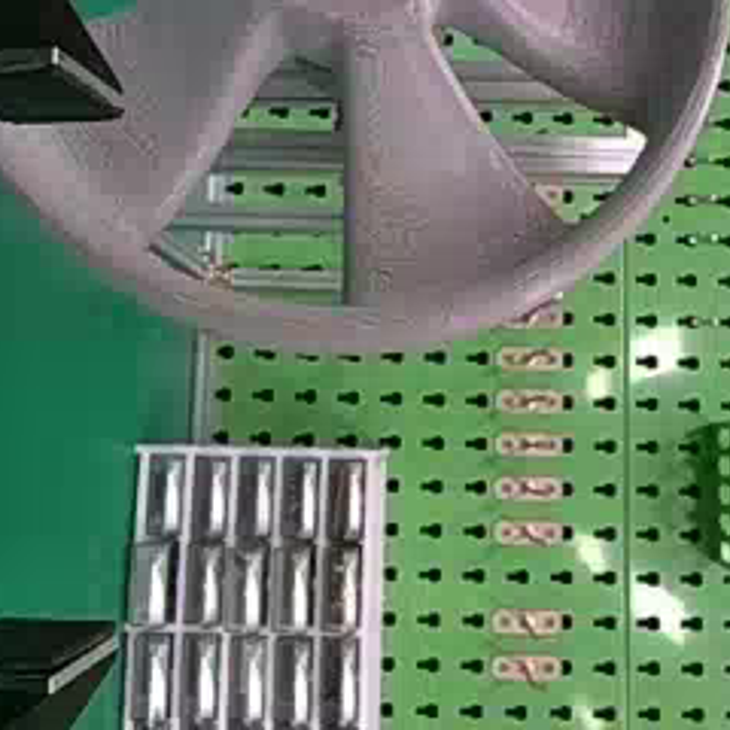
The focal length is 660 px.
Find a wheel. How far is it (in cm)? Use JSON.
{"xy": [460, 247], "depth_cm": 25.2}
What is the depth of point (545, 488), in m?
0.760
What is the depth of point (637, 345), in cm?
78.0
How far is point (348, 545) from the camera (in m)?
0.599
